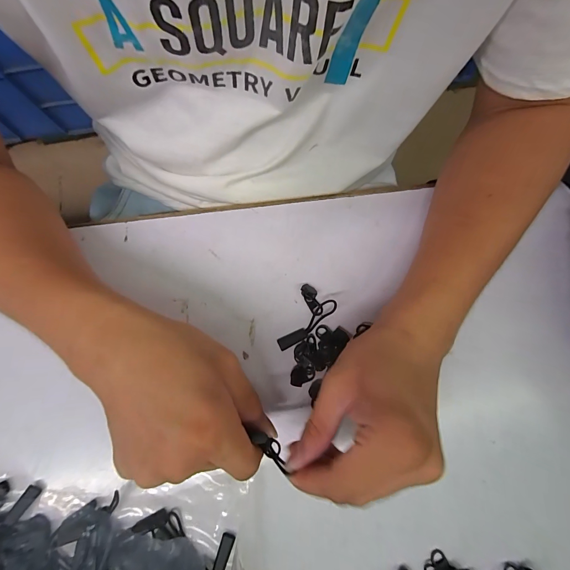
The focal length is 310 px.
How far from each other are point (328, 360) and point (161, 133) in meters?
0.247

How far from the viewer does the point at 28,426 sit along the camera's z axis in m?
0.235

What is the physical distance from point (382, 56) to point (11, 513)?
0.423 meters

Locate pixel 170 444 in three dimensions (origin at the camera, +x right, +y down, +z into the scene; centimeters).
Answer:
(-5.4, 7.5, 14.6)

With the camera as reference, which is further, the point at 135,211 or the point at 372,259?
the point at 135,211

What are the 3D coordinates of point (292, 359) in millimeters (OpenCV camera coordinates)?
(6, 60, 246)

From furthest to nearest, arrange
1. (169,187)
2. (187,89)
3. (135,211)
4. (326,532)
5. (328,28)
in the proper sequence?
(135,211), (169,187), (187,89), (326,532), (328,28)

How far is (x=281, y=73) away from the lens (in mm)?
222

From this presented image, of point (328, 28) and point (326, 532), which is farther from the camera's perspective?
point (326, 532)

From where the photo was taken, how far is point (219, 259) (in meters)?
0.262

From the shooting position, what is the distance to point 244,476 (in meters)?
0.170

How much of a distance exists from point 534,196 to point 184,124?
0.279 metres

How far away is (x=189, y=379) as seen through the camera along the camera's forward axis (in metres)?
0.158

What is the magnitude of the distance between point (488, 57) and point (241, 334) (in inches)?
10.57

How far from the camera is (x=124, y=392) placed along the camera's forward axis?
0.160 metres

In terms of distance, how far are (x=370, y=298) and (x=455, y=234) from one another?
7.9 centimetres

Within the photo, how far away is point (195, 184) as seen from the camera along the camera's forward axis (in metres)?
0.300

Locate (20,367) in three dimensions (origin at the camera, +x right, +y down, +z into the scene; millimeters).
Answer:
(-213, 66, 247)

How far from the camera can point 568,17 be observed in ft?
0.559

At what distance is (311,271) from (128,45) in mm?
199

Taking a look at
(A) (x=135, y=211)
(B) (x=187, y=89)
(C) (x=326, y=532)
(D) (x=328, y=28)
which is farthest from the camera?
(A) (x=135, y=211)

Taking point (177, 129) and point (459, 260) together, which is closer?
point (459, 260)

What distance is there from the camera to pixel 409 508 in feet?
0.753
